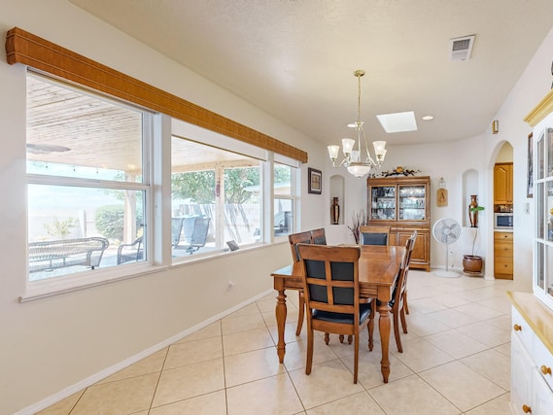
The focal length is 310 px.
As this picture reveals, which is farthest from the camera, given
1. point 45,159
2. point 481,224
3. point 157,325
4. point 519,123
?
point 481,224

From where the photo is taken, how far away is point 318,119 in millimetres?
4548

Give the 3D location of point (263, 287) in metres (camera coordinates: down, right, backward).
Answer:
(1.11, -0.17, -4.27)

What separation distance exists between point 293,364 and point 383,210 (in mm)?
4664

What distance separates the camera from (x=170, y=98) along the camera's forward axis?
2750 millimetres

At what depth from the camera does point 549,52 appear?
2296 mm

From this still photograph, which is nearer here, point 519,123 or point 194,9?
point 194,9

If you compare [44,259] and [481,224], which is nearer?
[44,259]

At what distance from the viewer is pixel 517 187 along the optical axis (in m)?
3.37

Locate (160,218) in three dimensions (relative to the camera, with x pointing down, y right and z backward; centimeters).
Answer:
(9, -101, -273)

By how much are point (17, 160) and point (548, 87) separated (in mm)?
3738

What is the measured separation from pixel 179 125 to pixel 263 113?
5.19 ft

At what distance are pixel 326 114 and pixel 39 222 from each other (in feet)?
11.4

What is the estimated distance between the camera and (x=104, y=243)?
2.41 metres

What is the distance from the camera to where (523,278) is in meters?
3.24

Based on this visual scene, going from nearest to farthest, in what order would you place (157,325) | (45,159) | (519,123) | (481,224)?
(45,159)
(157,325)
(519,123)
(481,224)

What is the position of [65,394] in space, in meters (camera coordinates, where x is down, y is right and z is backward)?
(1.20, -1.36, -2.03)

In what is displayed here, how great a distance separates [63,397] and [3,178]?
141 centimetres

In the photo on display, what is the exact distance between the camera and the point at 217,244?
364 cm

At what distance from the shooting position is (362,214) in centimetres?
674

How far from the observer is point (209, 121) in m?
3.21

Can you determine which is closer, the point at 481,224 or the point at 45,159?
the point at 45,159

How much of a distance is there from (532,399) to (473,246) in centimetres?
501
